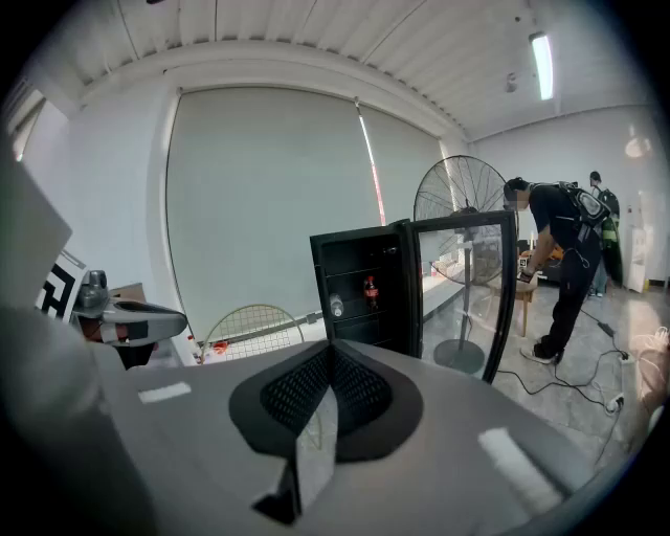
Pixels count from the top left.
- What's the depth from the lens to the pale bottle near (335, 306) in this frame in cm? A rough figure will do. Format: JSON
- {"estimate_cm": 74}
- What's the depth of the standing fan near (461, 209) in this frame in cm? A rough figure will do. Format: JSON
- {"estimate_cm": 80}
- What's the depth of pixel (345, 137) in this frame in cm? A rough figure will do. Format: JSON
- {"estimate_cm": 129}
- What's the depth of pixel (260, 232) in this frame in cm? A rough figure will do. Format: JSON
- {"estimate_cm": 104}
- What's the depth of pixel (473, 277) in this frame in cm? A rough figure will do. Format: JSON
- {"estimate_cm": 48}
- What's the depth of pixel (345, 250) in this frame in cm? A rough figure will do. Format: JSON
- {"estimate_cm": 88}
